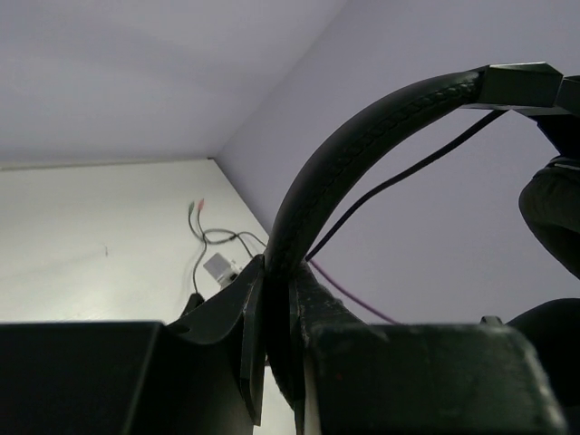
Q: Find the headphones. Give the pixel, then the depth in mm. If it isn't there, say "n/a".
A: (x=355, y=143), 106 mm
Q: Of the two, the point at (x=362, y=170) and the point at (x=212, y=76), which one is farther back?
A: The point at (x=212, y=76) is more distant.
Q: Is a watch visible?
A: no
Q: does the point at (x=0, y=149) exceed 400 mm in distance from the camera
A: yes
